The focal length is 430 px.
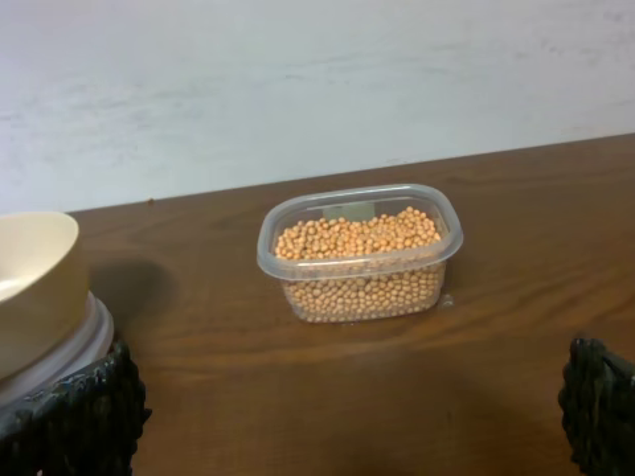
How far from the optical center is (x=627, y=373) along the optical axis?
0.241ft

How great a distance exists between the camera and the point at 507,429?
0.25 metres

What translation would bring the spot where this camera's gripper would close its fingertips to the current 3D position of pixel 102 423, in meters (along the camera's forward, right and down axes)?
(-0.012, -0.046, 0.000)

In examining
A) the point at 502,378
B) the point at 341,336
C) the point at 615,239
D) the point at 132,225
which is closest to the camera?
the point at 502,378

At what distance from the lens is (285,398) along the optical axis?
0.30 meters

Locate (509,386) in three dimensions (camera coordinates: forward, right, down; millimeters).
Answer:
(275, 127, 98)

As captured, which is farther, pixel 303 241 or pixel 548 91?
pixel 548 91

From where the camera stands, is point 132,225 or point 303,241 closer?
point 303,241

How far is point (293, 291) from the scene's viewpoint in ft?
1.09

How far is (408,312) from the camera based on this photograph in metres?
0.35

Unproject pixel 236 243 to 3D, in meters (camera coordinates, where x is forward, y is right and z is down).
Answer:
(0.498, -0.092, 0.007)

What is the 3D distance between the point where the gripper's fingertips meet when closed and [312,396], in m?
0.22

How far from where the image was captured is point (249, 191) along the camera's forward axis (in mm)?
619

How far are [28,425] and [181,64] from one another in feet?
1.75

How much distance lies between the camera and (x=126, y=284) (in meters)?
0.46

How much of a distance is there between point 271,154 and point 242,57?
0.419 ft

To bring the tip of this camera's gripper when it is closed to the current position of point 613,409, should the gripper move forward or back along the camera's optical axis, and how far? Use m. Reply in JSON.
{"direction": "back", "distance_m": 0.018}

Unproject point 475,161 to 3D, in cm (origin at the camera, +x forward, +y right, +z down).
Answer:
(58.1, 22.0, -10.6)

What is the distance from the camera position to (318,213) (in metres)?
0.40

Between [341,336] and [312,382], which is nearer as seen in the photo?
[312,382]

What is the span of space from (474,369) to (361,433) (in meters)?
0.09

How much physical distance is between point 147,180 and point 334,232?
0.36 meters

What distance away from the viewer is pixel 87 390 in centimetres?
8.1

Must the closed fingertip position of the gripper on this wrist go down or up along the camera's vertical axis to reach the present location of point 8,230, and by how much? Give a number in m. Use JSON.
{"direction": "up", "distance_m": 0.041}

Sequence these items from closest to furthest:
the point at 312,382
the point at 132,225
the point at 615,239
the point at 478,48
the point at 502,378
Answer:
the point at 502,378 < the point at 312,382 < the point at 615,239 < the point at 478,48 < the point at 132,225

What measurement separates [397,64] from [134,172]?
38.2 cm

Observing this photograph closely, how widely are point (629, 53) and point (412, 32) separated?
0.29m
